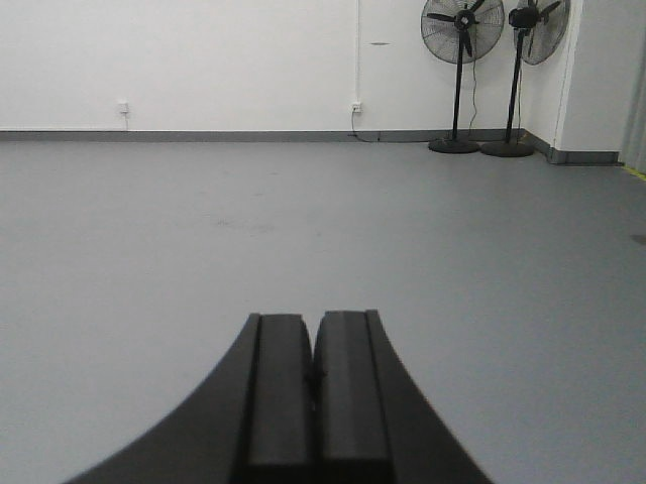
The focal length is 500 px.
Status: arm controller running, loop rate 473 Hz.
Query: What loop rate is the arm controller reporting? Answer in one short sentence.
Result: The arm controller is reporting a loop rate of 473 Hz.
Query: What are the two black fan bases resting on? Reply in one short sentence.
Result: The two black fan bases are resting on the grey floor.
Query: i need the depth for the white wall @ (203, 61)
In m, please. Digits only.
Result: 4.06
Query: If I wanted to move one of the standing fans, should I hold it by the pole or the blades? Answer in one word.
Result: Pole
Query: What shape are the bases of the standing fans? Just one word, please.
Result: Round
